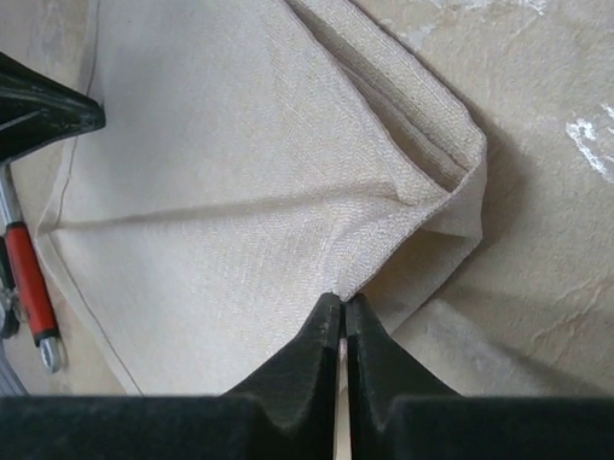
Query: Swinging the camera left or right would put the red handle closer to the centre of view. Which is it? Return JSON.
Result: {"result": "left"}
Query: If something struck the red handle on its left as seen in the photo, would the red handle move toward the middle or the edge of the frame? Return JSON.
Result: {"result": "the middle"}
